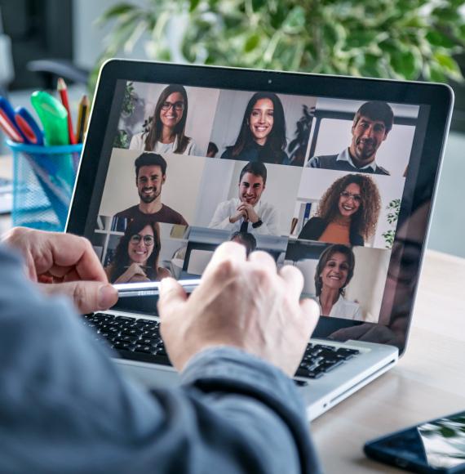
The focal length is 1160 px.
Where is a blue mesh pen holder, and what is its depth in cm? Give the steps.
Position in the image: (43, 184)
Endpoints: (37, 228), (48, 146)
Span in the image = sqrt((48 - 37)^2 + (228 - 146)^2) = 83 px
Real span: about 8.9 cm
Depth = focal length * real span / span in the image = 1160 * 8.9 / 83 = 124.4 cm
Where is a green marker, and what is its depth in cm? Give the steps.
Position in the image: (55, 133)
Endpoints: (42, 91), (70, 194)
Span in the image = sqrt((70 - 42)^2 + (194 - 91)^2) = 107 px
Real span: about 11.3 cm
Depth = focal length * real span / span in the image = 1160 * 11.3 / 107 = 122.5 cm
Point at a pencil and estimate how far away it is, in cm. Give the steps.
Position in the image: (66, 105)
Endpoints: (59, 78), (73, 144)
Span in the image = sqrt((73 - 59)^2 + (144 - 78)^2) = 67 px
Real span: about 7.3 cm
Depth = focal length * real span / span in the image = 1160 * 7.3 / 67 = 126.4 cm
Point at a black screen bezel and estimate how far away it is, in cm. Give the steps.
Position in the image: (275, 85)
Endpoints: (89, 124), (445, 134)
Span in the image = sqrt((445 - 89)^2 + (134 - 124)^2) = 356 px
Real span: about 33.7 cm
Depth = focal length * real span / span in the image = 1160 * 33.7 / 356 = 109.8 cm
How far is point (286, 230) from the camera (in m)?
1.055
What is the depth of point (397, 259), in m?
1.027
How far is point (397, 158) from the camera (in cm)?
104.3
